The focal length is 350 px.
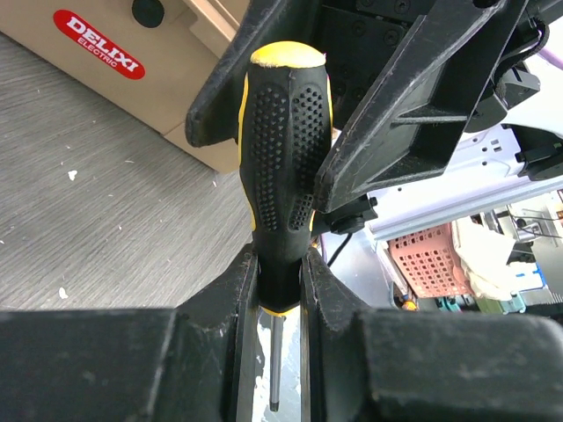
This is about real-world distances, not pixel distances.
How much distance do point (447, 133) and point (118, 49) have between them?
0.937ft

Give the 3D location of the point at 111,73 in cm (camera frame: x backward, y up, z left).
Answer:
(-32.2, 13.1, 16.1)

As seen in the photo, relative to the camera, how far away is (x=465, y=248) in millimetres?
847

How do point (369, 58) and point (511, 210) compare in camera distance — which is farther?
point (511, 210)

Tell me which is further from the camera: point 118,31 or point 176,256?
point 176,256

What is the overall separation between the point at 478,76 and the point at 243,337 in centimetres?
12.6

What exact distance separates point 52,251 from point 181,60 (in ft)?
0.64

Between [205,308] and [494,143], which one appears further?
[494,143]

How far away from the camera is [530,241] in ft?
3.16

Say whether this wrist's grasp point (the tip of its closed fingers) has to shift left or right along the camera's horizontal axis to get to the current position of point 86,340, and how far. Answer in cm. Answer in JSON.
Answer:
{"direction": "left", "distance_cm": 1.7}

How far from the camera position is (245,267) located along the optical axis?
0.11 m

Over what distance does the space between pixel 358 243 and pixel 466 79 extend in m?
0.69

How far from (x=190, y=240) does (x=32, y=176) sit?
0.17 meters

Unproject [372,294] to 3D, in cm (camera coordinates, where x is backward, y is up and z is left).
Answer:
(-77.6, -18.4, -20.5)

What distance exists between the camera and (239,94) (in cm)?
12.2

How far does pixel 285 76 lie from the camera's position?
8.7 centimetres

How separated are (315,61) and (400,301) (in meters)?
0.89

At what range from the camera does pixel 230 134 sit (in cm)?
12.9

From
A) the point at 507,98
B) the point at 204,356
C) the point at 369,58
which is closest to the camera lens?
the point at 204,356

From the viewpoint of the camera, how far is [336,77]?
161mm

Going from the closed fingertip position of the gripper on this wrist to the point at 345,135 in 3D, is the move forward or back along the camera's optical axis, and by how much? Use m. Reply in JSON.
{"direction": "back", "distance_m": 0.053}

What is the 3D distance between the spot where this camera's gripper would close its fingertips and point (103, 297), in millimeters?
217

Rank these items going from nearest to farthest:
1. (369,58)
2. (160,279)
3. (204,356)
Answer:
(204,356)
(369,58)
(160,279)

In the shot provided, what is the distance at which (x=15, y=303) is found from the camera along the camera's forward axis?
0.24m

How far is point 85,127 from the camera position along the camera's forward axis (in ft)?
1.09

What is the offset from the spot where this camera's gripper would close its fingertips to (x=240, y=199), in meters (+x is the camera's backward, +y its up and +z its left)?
(-0.349, 0.036, 0.057)

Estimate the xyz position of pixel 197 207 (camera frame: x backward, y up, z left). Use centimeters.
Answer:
(-42.3, 0.6, 10.3)
